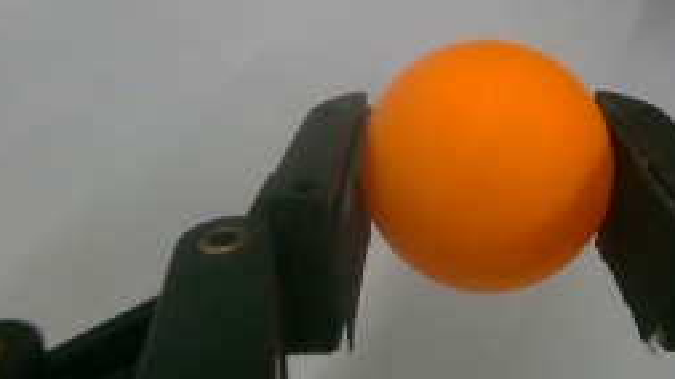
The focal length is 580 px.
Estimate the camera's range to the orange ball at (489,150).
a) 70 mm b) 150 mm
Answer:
a
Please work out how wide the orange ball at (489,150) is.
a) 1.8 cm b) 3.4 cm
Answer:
b
